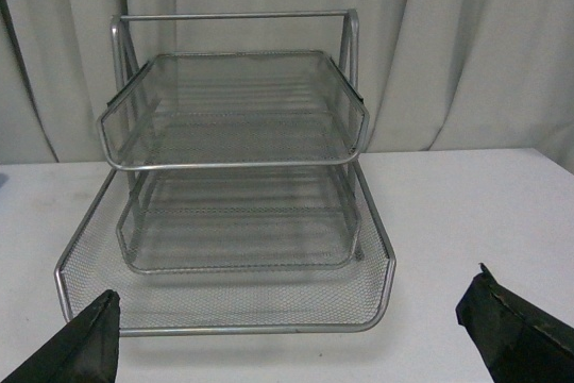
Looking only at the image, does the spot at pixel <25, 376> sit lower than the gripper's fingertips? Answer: yes
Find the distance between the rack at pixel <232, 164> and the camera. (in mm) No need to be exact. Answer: 390
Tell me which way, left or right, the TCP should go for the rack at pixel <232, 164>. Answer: left
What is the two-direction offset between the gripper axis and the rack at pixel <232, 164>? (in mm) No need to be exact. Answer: 18 to the left, 100 down
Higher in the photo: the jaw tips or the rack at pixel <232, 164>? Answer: the rack at pixel <232, 164>
